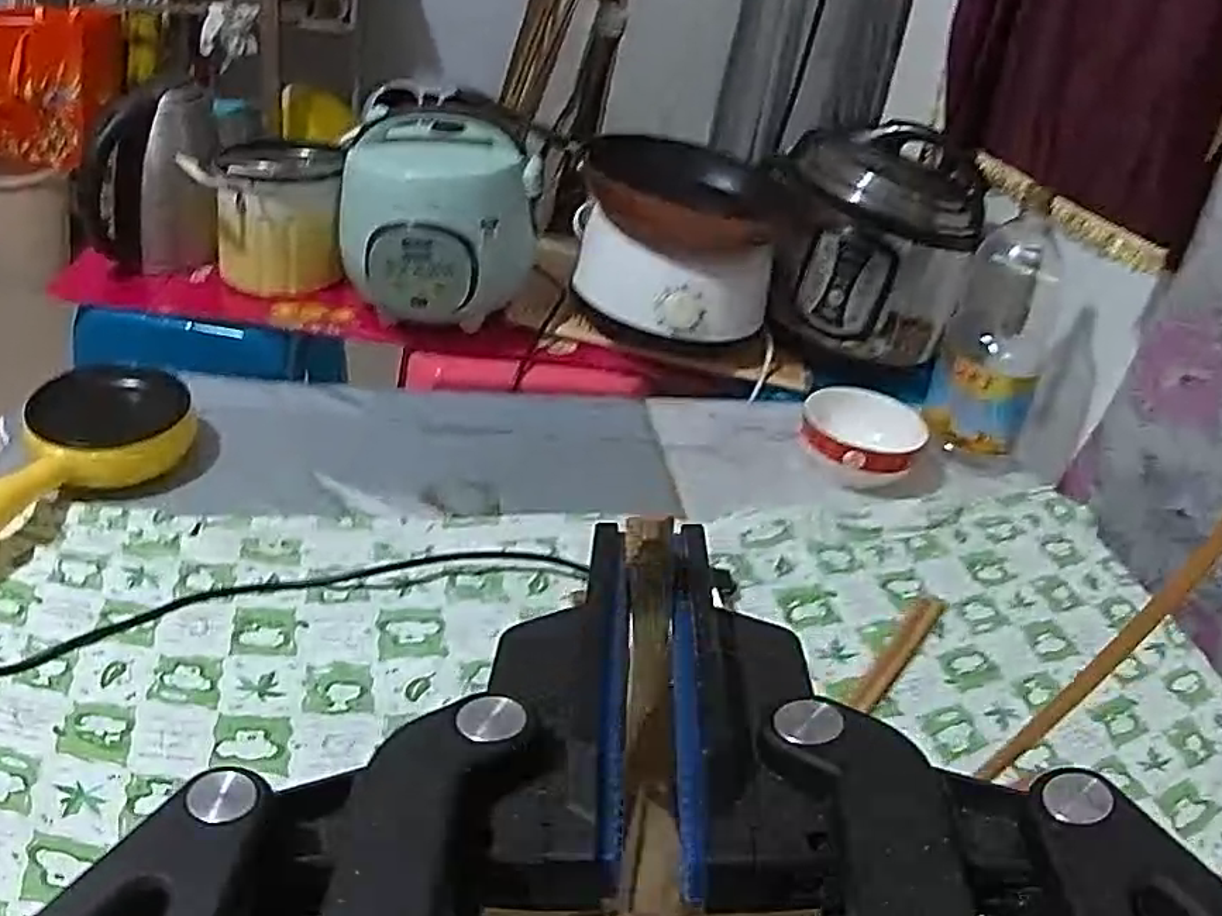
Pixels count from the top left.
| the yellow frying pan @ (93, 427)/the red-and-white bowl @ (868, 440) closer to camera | The yellow frying pan. |
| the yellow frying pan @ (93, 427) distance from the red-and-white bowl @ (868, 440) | 66 cm. |
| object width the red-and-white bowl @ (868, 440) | 12 cm. |
